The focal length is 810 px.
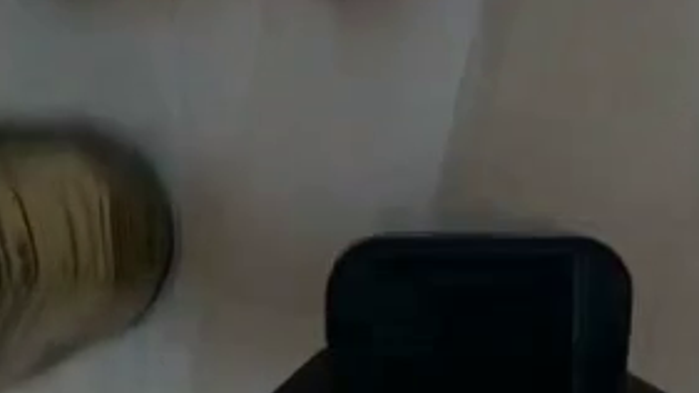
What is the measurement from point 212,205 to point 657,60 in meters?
0.101

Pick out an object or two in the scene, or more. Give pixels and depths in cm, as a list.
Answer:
- black box [478, 369]: 8.8 cm

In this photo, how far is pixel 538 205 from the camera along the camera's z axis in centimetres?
17.3

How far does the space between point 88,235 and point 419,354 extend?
71mm

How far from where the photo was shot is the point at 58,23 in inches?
7.25

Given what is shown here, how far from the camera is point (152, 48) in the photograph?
0.181m

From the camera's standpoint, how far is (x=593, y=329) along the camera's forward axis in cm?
8.8

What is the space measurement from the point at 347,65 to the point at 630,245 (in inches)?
2.84

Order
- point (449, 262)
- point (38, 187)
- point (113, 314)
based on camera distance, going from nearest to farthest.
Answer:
point (449, 262), point (38, 187), point (113, 314)

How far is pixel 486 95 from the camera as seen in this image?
0.173m

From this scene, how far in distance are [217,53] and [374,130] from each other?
0.038 meters

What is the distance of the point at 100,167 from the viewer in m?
0.153

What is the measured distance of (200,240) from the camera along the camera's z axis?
0.182m

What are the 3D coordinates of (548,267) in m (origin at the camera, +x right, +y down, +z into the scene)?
(0.022, 0.008, 0.088)

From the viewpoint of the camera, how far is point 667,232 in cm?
17.0

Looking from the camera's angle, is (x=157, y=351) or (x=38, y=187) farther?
(x=157, y=351)

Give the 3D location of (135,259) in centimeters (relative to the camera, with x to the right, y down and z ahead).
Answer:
(-4.1, 1.3, 15.8)

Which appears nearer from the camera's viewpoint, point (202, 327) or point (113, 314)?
point (113, 314)
